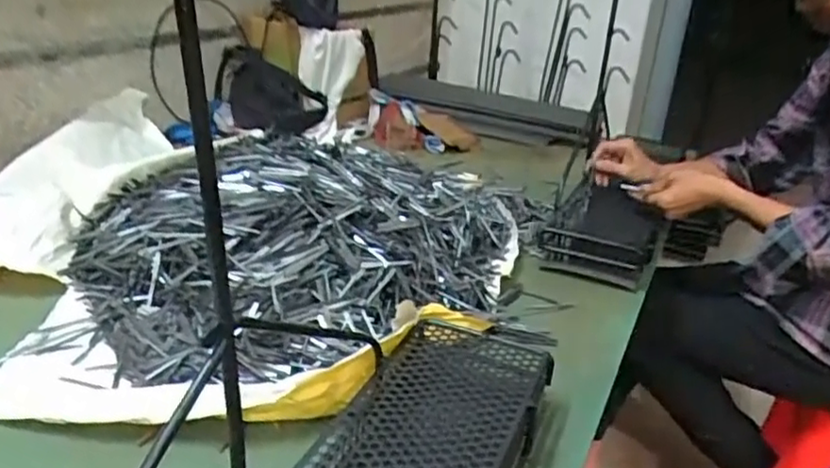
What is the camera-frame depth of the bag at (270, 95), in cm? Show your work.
Opposite edges: (222, 51), (323, 119)
True span across the view: about 29.2 cm
Apparent span = sqrt((323 - 222)^2 + (119 - 51)^2) = 122 px
Focal length: about 650 px
Distance = focal length * true span / apparent span = 650 * 29.2 / 122 = 155.6 cm
